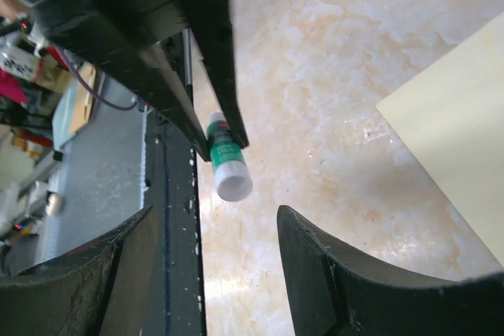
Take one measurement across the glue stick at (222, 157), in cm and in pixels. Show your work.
Actual span ≈ 1.7 cm
Opposite edges: (211, 161), (241, 152)
Span in the image = √((241 - 211)² + (161 - 152)²) = 31 px
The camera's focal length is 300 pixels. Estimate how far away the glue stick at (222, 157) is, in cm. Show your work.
Distance from the camera = focal length · actual span / span in the image = 300 · 1.7 / 31 = 16.5 cm
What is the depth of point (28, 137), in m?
3.649
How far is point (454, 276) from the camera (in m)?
0.208
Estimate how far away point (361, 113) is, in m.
0.286
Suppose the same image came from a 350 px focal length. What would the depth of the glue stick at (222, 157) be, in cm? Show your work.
Distance from the camera = focal length · actual span / span in the image = 350 · 1.7 / 31 = 19.2 cm
